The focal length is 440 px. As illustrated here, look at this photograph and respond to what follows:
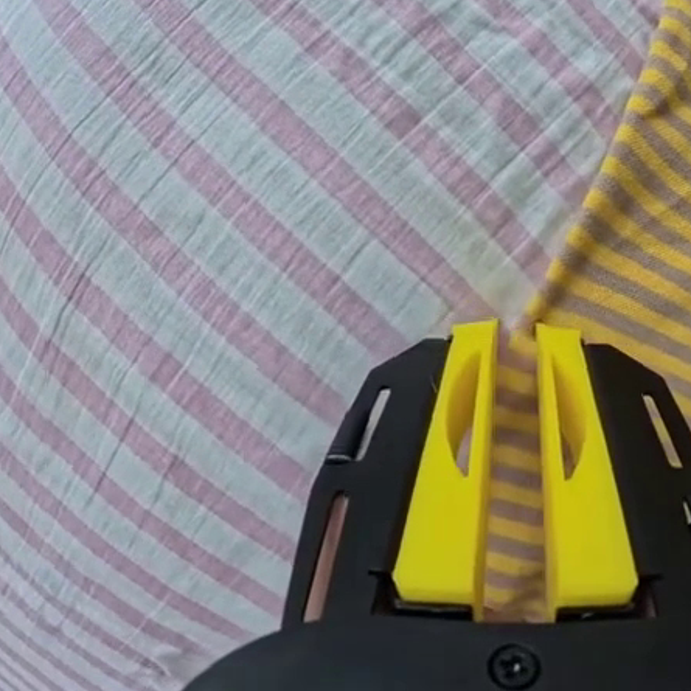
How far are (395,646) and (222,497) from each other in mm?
102

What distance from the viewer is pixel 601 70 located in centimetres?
11.0

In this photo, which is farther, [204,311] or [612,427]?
[204,311]

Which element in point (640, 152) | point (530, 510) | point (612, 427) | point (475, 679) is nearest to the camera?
point (475, 679)

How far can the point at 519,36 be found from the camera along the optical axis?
0.111 meters

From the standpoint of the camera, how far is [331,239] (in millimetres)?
127

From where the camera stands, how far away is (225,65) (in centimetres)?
11.9

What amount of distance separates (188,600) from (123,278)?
0.115m

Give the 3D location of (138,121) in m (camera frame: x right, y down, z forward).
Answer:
(-0.069, -0.066, 0.123)

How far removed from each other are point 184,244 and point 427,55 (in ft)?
0.301

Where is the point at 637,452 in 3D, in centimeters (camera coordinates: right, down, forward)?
(5.4, 2.1, 6.8)

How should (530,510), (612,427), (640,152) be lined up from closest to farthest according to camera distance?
1. (612,427)
2. (640,152)
3. (530,510)

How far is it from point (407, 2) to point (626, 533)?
15.2 cm

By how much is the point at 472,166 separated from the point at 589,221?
0.131 ft

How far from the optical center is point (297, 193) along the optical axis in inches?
4.92

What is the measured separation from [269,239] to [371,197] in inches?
1.26

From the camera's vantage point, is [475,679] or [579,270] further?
[579,270]

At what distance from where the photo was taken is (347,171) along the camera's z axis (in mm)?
123

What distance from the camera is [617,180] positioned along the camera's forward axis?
109 millimetres

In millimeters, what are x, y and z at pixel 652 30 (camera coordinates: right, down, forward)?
(100, -116, 103)

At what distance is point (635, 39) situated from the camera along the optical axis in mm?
105

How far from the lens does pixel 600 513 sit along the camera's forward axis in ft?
0.204
